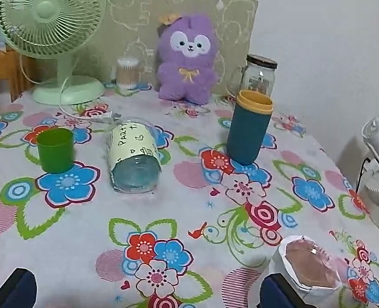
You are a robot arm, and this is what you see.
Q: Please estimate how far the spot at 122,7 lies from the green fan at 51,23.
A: ~246 mm
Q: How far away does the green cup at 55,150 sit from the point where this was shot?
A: ~319 mm
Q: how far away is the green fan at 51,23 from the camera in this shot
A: ~406 mm
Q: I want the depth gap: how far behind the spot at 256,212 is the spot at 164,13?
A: ~278 mm
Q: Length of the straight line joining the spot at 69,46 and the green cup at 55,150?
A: ~263 mm
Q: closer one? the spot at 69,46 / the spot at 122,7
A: The spot at 69,46
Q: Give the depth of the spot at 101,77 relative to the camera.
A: ~684 mm
